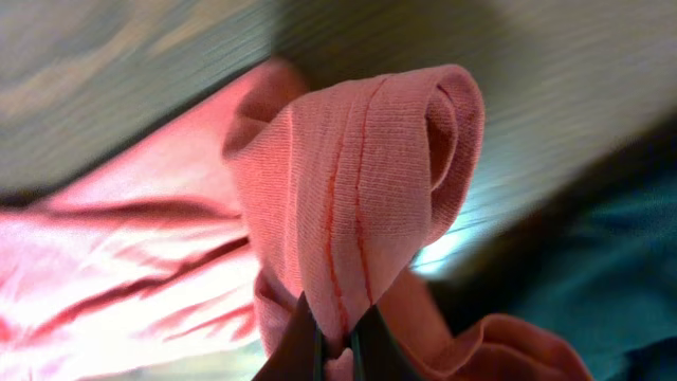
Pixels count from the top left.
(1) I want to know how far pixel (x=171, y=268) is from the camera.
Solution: Estimated at 22 cm.
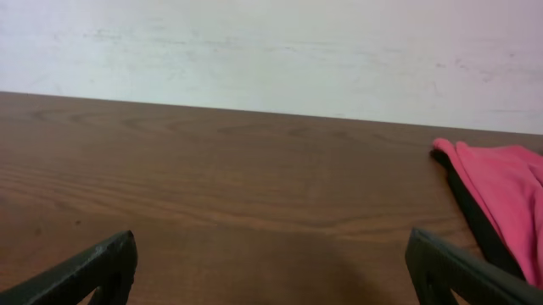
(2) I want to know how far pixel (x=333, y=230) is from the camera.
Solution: Estimated at 32 cm.
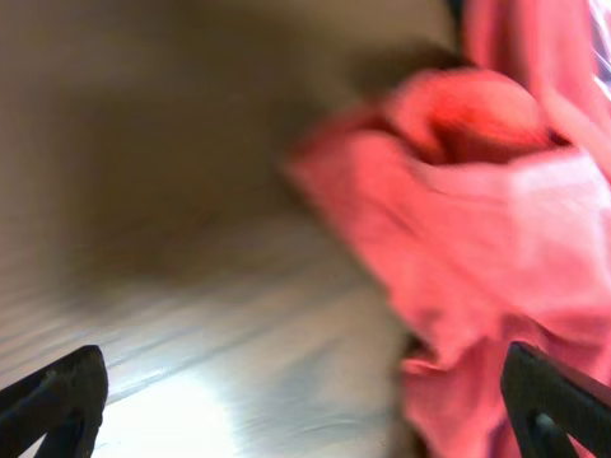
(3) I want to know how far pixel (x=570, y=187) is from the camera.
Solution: Estimated at 16 cm.
